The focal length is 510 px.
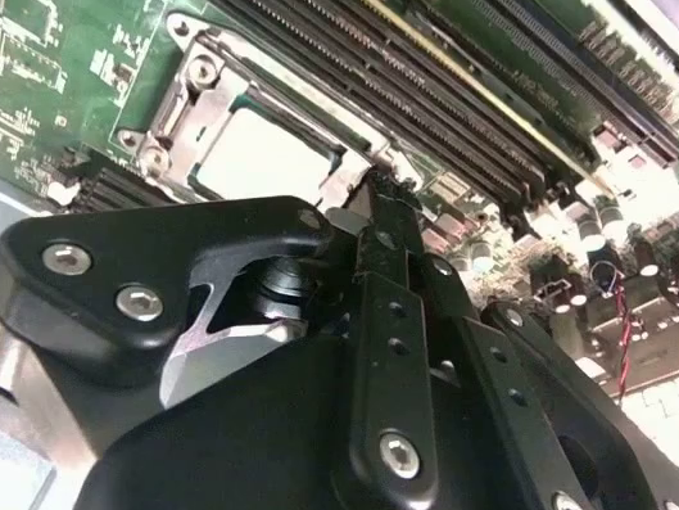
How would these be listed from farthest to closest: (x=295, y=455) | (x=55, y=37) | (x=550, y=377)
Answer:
(x=55, y=37) > (x=550, y=377) > (x=295, y=455)

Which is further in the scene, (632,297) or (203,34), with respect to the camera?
(632,297)

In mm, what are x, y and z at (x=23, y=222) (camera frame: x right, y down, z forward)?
(-45, -5, 73)

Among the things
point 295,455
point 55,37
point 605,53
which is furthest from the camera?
point 55,37

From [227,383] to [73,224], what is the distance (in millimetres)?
34

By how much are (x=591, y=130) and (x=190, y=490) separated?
6.22 inches

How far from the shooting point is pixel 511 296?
22.5 cm

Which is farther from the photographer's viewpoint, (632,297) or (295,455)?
(632,297)

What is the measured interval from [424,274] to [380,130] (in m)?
0.076

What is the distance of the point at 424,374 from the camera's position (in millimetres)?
78

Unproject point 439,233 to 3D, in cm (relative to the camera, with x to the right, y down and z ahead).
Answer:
(3.9, -0.9, 19.9)

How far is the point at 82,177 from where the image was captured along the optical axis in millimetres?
200

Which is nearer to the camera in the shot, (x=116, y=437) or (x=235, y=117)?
(x=116, y=437)

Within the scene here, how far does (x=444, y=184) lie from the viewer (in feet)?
0.616

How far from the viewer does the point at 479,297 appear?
23.0 centimetres

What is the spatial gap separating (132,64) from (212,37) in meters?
0.035

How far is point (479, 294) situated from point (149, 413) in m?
0.181

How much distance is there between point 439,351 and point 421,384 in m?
0.025

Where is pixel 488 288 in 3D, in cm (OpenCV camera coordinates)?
(6.6, 1.5, 22.5)

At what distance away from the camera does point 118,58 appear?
0.171m

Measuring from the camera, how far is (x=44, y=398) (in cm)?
6.9

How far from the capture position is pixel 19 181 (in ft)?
0.737

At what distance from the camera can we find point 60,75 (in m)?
0.180
